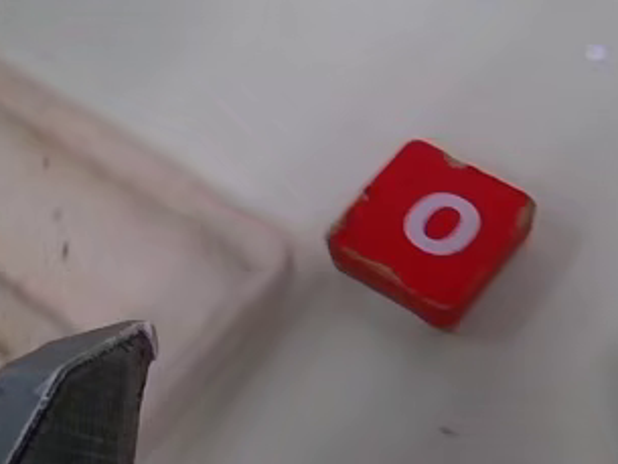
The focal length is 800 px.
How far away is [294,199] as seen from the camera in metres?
0.17

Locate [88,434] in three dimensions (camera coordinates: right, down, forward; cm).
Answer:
(-2.2, 2.1, 8.0)

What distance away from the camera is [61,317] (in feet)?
0.53

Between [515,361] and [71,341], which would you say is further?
[515,361]

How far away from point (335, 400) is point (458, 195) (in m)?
0.05

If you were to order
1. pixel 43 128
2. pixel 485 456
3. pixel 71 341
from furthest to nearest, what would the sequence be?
pixel 43 128 → pixel 485 456 → pixel 71 341

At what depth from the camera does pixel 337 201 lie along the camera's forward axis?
0.17 m

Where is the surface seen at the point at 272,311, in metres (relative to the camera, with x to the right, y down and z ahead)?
(-0.007, 0.015, 0.155)

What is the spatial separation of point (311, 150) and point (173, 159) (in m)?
0.03

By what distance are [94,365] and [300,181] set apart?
95 mm

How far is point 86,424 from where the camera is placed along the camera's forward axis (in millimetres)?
80

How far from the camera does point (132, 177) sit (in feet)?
0.59

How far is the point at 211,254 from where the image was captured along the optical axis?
165mm

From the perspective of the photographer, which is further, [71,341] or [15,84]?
[15,84]

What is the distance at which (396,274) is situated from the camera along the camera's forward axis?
149 millimetres

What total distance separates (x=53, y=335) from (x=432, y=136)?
89mm

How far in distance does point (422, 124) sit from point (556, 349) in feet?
0.19

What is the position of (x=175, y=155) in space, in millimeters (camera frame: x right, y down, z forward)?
(-30, -17, 182)

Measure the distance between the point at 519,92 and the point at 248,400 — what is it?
9.0 centimetres

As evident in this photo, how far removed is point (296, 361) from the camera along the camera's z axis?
14.9 cm

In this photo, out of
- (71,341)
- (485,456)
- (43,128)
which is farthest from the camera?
(43,128)

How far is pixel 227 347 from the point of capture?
15.2 centimetres
